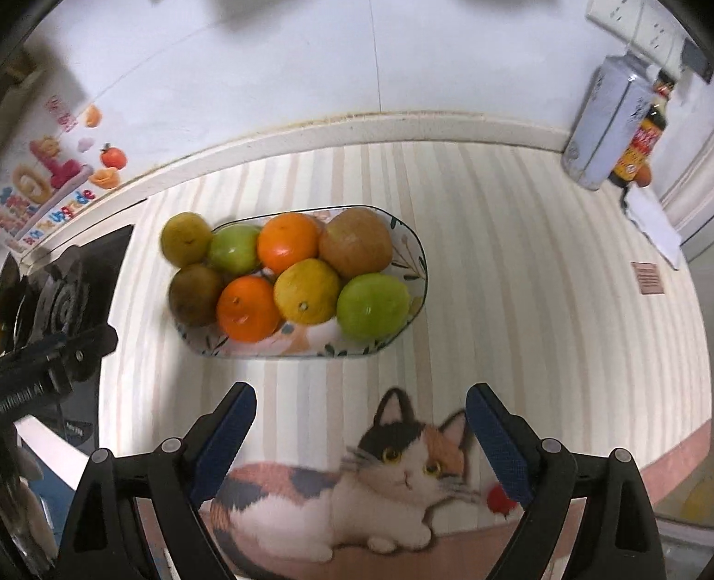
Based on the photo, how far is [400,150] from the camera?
365mm

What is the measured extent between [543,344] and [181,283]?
1.195 feet

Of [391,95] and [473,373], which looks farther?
[391,95]

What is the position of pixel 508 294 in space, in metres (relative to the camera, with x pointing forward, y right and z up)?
(0.269, 0.157, -0.003)

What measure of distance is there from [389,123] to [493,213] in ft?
0.61

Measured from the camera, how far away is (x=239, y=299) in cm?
23.9

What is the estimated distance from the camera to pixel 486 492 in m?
0.20

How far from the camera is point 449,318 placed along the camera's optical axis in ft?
0.88

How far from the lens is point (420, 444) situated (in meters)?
0.23

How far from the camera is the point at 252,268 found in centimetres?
28.2

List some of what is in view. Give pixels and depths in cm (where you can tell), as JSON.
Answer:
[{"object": "yellow-green citrus", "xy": [186, 238], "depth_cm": 25.1}, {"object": "kiwi", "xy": [194, 294], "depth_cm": 23.8}, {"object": "white can", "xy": [603, 127]}, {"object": "oval patterned dish", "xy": [411, 257], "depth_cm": 27.3}, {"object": "dark sauce bottle", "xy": [640, 146]}, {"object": "yellow lemon", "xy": [307, 292], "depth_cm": 22.5}]

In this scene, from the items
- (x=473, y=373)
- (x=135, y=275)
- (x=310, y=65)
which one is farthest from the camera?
(x=135, y=275)

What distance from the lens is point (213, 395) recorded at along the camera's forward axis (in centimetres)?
26.3

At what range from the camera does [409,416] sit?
236 millimetres

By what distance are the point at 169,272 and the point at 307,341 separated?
9.35 inches

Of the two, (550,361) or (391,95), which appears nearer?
(550,361)

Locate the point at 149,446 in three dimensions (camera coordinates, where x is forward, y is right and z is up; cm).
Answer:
(24.3, -25.9, -18.8)

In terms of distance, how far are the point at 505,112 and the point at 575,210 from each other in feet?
0.56
